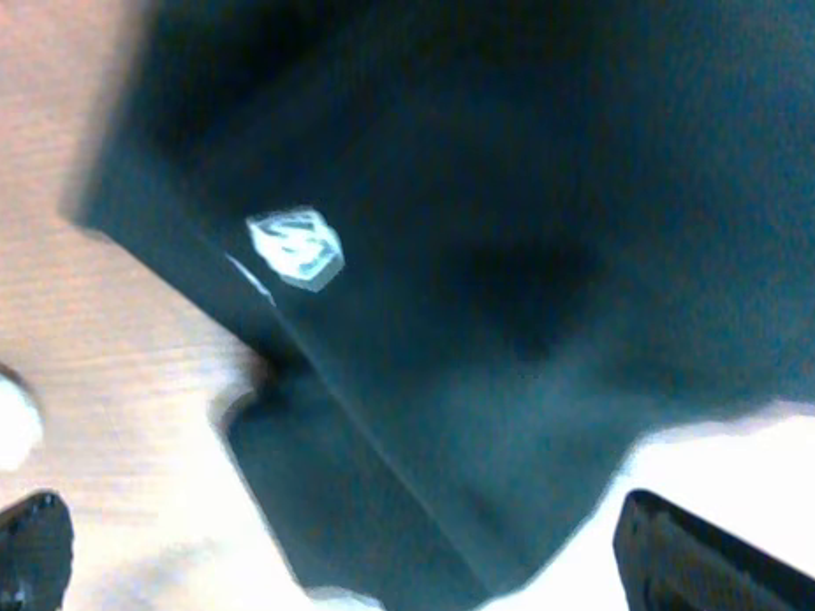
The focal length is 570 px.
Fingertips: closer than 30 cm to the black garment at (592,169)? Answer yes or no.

Yes

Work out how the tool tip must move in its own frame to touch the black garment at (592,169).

7.1 cm to the right, then 4.0 cm up, then 8.5 cm forward

